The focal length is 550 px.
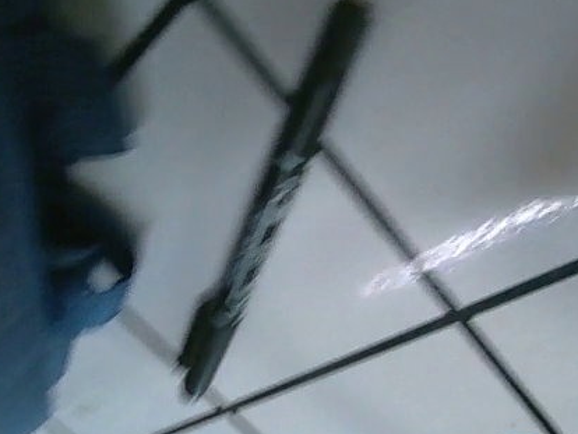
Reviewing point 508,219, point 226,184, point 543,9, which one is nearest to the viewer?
point 543,9

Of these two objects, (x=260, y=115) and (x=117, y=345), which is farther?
(x=117, y=345)

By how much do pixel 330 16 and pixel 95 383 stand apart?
17.2 cm

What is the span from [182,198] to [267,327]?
4.7 cm

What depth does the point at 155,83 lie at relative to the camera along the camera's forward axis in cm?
13.9

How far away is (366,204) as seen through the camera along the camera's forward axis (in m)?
0.134

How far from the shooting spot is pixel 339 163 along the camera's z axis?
0.429 ft

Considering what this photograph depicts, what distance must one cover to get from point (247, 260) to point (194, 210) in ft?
0.068

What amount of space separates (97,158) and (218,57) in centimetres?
4.1

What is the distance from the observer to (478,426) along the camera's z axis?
0.516ft

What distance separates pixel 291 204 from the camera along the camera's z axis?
0.139m

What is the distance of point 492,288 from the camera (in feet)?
0.434

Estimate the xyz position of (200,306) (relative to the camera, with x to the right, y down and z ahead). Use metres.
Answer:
(-0.028, 0.028, 0.174)

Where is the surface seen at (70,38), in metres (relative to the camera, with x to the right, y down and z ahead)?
(-0.050, -0.040, 0.134)

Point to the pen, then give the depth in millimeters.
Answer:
[265,215], 139 millimeters

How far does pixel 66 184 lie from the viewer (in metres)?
0.165

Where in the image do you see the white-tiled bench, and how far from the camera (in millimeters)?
(561, 96), 105 millimeters

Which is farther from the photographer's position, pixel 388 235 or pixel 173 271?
pixel 173 271

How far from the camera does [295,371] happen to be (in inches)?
6.87
